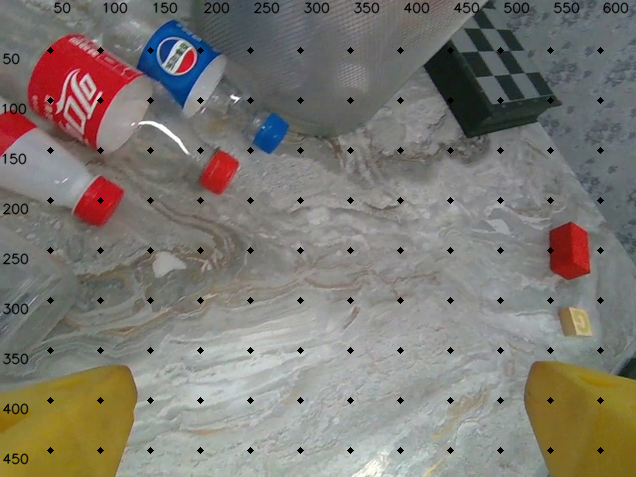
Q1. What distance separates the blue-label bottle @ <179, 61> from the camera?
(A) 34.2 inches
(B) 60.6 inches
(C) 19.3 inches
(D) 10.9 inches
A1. D

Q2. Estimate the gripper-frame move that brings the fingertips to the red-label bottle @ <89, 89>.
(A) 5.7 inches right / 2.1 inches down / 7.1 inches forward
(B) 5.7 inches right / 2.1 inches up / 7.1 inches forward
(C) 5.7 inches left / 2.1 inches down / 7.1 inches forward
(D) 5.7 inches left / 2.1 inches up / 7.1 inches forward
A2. D

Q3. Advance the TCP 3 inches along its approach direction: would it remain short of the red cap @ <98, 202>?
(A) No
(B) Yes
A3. B

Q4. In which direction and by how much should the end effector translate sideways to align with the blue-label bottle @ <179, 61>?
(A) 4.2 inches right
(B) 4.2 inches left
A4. B

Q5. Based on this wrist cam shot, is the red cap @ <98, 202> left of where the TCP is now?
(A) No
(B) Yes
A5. B

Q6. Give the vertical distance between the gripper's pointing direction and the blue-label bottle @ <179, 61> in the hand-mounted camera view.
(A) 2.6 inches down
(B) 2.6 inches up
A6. B

